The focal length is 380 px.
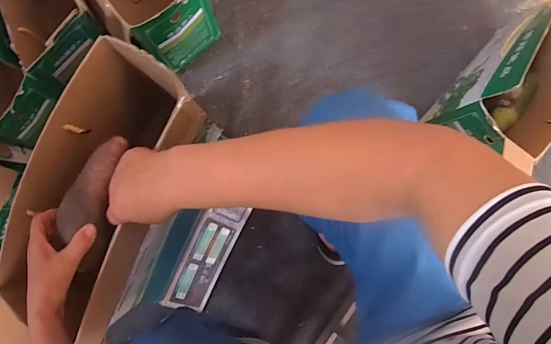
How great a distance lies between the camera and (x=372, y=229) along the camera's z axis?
334 mm

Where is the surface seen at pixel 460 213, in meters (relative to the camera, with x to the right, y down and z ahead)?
(0.111, 0.027, 0.210)

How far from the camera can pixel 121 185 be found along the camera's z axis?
0.347 metres

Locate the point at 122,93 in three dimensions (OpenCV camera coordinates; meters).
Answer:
(-0.227, -0.104, 0.512)

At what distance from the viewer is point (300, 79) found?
771 mm

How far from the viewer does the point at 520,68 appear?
43.5cm

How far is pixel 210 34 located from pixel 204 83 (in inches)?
3.99

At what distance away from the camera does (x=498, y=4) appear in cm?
77.1

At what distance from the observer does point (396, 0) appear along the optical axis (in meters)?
0.763

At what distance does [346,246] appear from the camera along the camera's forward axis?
1.240 feet

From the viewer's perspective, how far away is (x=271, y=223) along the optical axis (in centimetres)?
74.6

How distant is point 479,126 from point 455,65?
29.9cm

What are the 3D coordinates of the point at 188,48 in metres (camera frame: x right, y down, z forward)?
(-0.180, -0.230, 0.703)

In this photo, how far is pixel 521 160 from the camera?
48.9 centimetres
